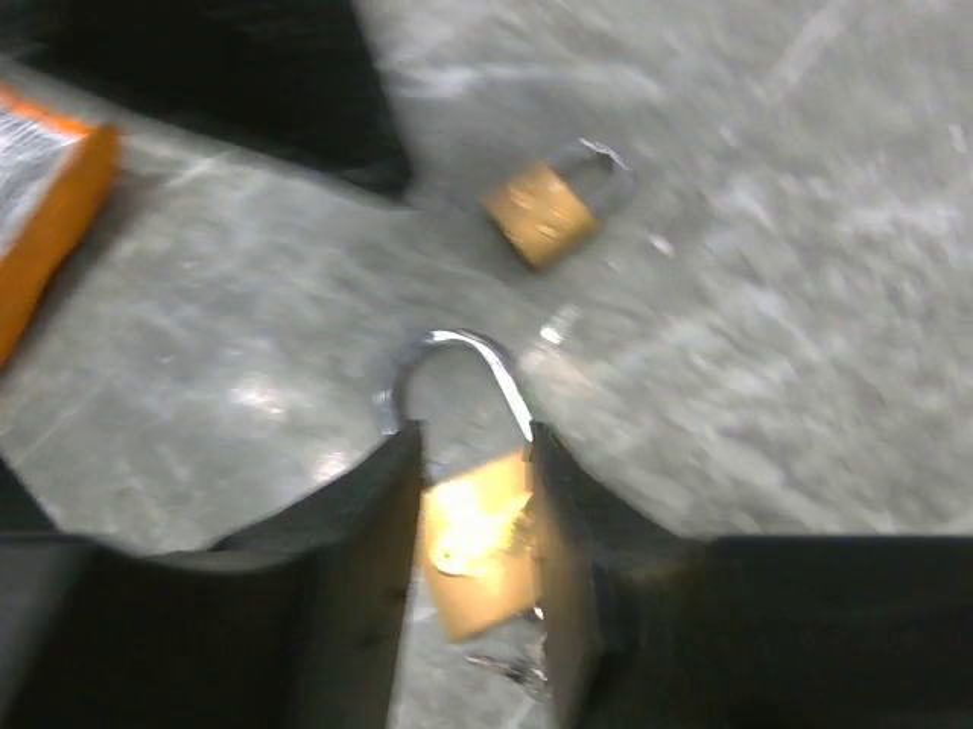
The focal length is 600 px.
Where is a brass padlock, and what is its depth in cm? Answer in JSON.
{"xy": [535, 208], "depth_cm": 23.8}
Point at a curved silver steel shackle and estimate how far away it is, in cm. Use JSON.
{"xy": [431, 340], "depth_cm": 24.5}
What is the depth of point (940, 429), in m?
0.21
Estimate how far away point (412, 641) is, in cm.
22.0
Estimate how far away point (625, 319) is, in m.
0.23
